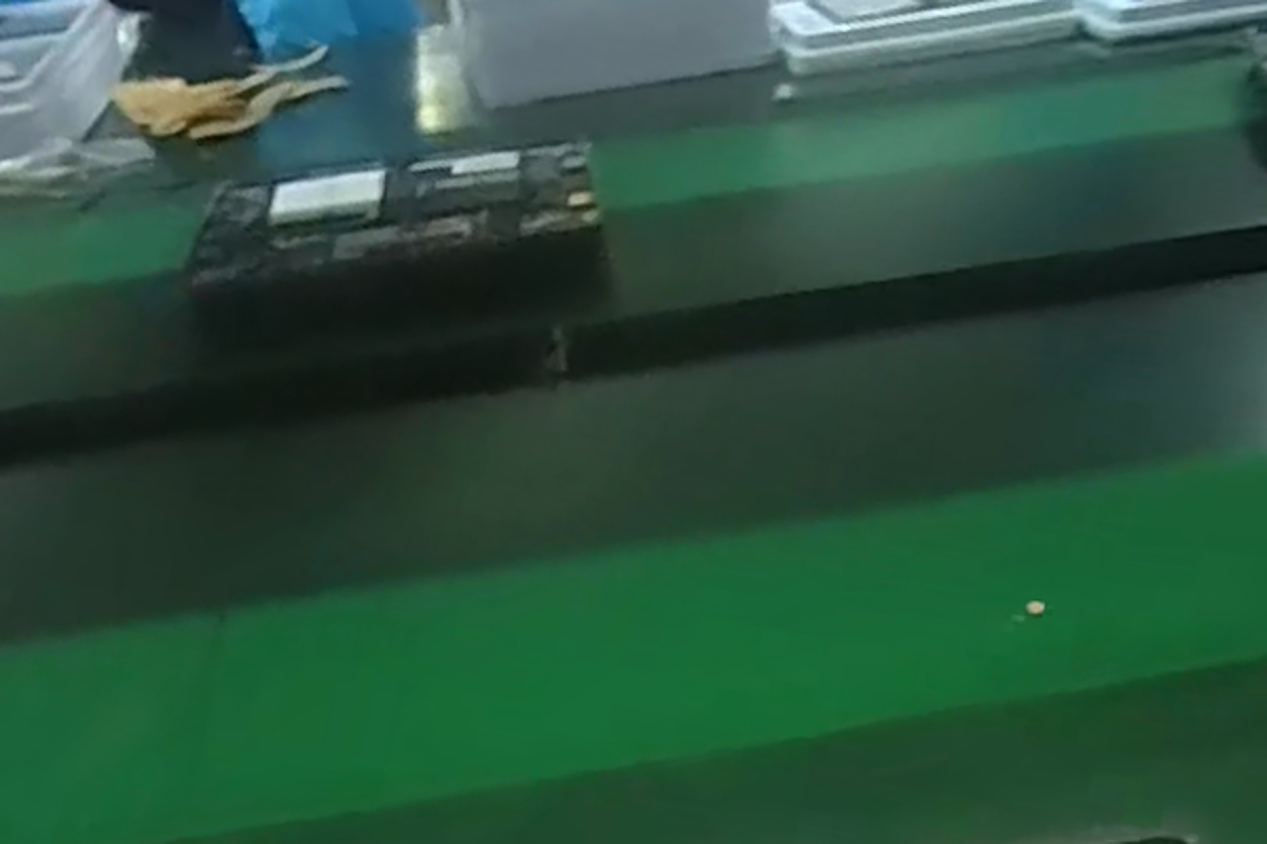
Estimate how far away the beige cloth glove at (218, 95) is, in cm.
110.7
